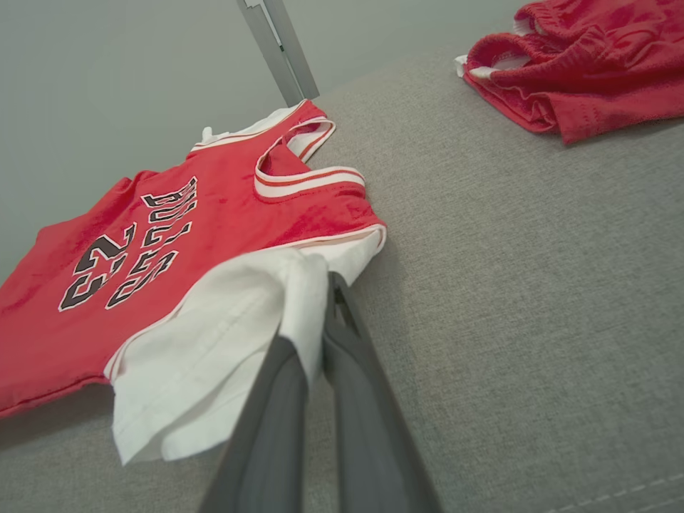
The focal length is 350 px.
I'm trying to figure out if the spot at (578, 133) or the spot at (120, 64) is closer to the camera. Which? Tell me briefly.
The spot at (578, 133) is closer to the camera.
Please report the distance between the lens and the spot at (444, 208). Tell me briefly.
The camera is 217 mm from the spot at (444, 208).
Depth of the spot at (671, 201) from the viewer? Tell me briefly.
Somewhere near 175 mm.
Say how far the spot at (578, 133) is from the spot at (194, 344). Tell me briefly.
They're about 228 mm apart.
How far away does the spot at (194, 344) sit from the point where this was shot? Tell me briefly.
Roughly 117 mm.
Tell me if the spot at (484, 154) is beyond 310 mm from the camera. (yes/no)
No
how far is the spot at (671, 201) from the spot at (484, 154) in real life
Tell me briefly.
Somewhere around 97 mm.
